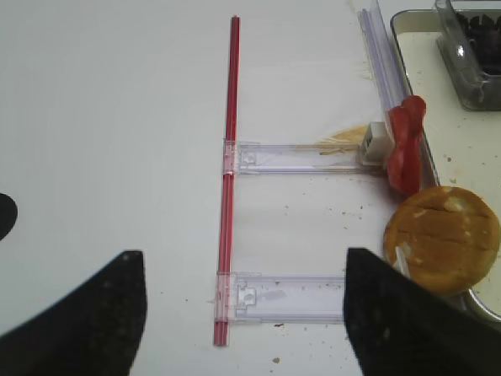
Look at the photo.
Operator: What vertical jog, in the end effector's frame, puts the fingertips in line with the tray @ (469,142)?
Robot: down: 3.3 centimetres
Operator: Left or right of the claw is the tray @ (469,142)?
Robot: right
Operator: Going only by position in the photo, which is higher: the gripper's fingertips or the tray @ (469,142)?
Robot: the tray @ (469,142)
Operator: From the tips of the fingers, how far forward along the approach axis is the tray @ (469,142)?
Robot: approximately 26.0 centimetres
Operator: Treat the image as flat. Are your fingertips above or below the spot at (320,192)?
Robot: below
